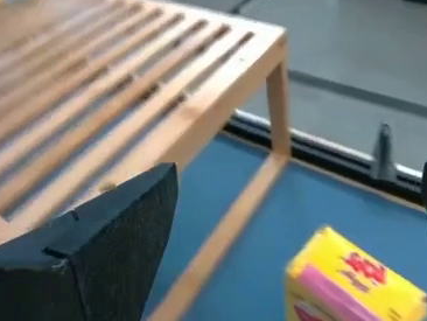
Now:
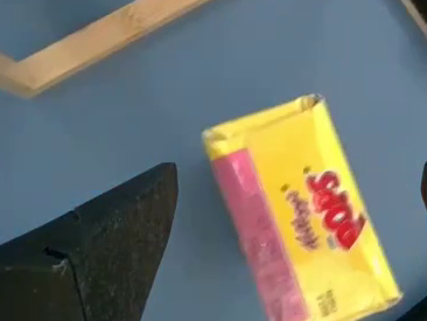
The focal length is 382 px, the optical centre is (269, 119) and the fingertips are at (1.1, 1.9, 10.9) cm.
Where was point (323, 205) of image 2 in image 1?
[359, 268]
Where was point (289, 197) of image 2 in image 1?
[342, 273]
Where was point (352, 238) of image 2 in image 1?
[384, 277]
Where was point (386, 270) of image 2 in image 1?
[411, 285]
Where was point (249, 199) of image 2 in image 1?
[323, 285]
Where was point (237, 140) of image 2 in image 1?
[301, 263]
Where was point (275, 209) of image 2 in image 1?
[338, 282]
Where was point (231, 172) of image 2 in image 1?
[307, 278]
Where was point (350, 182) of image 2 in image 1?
[365, 253]
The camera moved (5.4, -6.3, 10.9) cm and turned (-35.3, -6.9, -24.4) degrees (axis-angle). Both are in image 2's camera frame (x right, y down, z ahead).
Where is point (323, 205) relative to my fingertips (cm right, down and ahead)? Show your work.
In image 1: (359, 268)
Lens distortion: small
Without the rotation = (359, 268) rotated by (35.3, 6.9, 24.4) degrees = (383, 64)
Shift in y = 64 - 205 = -141 px
Pixels from centre = 64 - 119 = -55 px
Depth = (focal length * move down - pixels from centre * move ahead) / shift = (382 * (-6.3) - (-55) * 10.9) / (-141) = (-2406.6 - (-599.5)) / (-141) = -1807.1 / (-141) = 12.8 cm
Right of the camera = (x - centre x) * depth / focal length = (323 - 269) * 12.8 / 382 = 1.8 cm
Down from the camera = (y - centre y) * depth / focal length = (205 - 119) * 12.8 / 382 = 2.9 cm
From the fingertips = (right, down, depth) - fingertips = (1.8, 2.9, 12.8) - (1.1, 1.9, 10.9) = (0.7, 1.0, 1.9) cm
Between the fingers? maybe
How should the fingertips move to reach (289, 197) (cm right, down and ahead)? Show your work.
In image 1: (342, 273)
Lens distortion: small
Without the rotation = (342, 273) rotated by (35.3, 6.9, 24.4) degrees = (366, 61)
Shift in y = 61 - 197 = -136 px
Pixels from centre = 61 - 119 = -58 px
Depth = (focal length * move down - pixels from centre * move ahead) / shift = (382 * (-6.3) - (-58) * 10.9) / (-136) = (-2406.6 - (-632.2)) / (-136) = -1774.4 / (-136) = 13.0 cm
Right of the camera = (x - centre x) * depth / focal length = (289 - 269) * 13.0 / 382 = 0.7 cm
Down from the camera = (y - centre y) * depth / focal length = (197 - 119) * 13.0 / 382 = 2.7 cm
From the fingertips = (right, down, depth) - fingertips = (0.7, 2.7, 13.0) - (1.1, 1.9, 10.9) = (-0.4, 0.8, 2.1) cm
Between the fingers? no
